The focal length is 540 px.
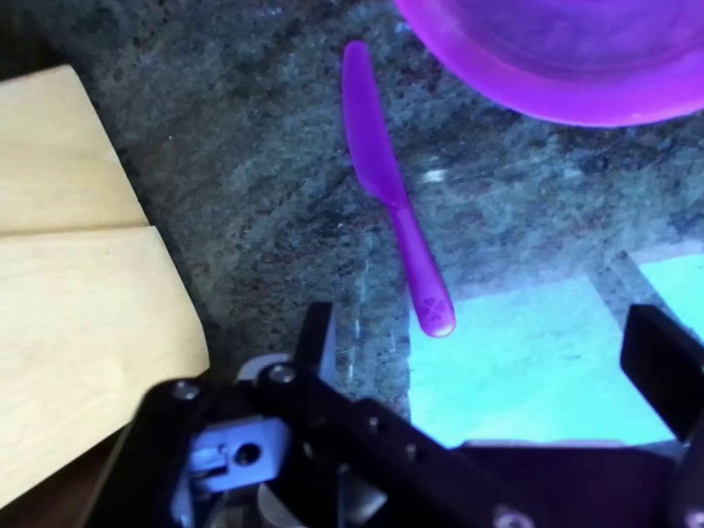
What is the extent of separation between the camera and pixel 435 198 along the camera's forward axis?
0.289 meters

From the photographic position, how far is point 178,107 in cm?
27.6

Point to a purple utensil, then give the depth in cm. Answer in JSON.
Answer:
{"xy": [400, 199], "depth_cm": 28.6}

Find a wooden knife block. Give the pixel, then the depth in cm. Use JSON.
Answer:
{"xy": [42, 293], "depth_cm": 21.2}

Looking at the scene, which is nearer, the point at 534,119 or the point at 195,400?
the point at 195,400

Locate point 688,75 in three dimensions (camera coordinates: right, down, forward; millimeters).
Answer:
(123, -69, 192)

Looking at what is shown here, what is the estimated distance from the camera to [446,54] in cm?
19.1

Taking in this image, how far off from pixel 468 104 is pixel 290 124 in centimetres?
9.0

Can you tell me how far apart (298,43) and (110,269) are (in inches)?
5.43

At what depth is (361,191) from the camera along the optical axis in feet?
0.953

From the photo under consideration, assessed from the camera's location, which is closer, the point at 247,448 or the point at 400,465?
the point at 400,465

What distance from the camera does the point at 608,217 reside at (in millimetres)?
287

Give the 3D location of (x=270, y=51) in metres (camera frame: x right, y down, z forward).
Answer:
(-0.039, -0.102, 0.260)

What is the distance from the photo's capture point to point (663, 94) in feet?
0.637

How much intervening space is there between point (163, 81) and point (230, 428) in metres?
0.214

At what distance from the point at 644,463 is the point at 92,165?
257 mm

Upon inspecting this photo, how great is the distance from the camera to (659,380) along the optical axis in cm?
13.5

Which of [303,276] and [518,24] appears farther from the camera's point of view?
[303,276]

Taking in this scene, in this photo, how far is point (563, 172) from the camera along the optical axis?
0.277 m
